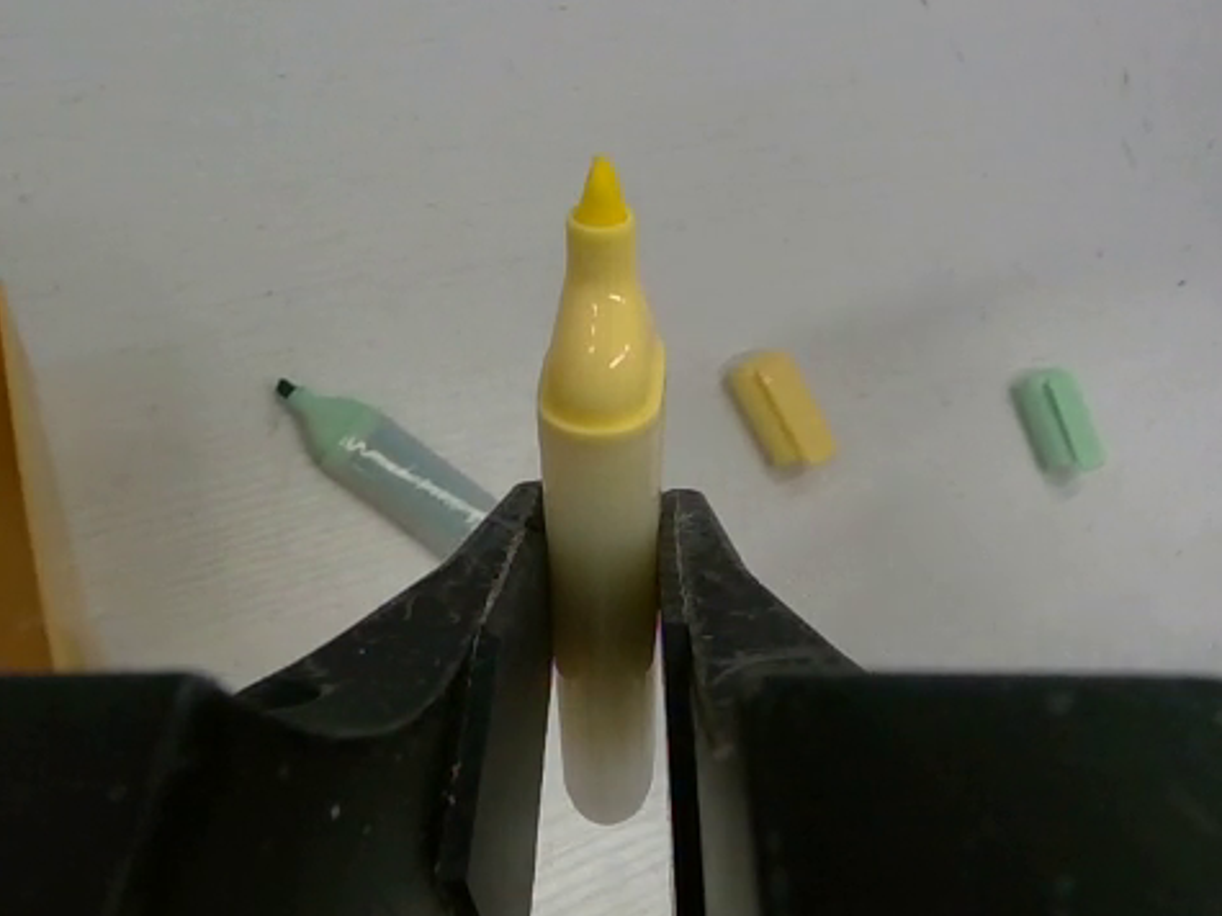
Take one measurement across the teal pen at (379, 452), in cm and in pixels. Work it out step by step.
True size ≈ 2.3 cm
Opposite edges: (352, 490), (398, 428)
Size in the image = √((398 − 352)² + (490 − 428)²) = 77 px
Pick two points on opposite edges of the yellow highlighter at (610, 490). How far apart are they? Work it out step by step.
True size ≈ 1.4 cm
Opposite edges: (544, 490), (659, 490)
Size in the image = 659 − 544 = 115 px
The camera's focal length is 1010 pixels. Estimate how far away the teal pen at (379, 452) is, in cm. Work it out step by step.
Depth = focal length × true size ÷ size in the image = 1010 × 2.3 ÷ 77 = 30.2 cm
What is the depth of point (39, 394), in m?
0.288
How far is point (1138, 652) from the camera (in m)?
0.415
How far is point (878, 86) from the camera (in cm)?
44.1
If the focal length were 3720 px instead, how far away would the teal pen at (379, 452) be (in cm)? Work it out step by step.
Depth = focal length × true size ÷ size in the image = 3720 × 2.3 ÷ 77 = 111.1 cm
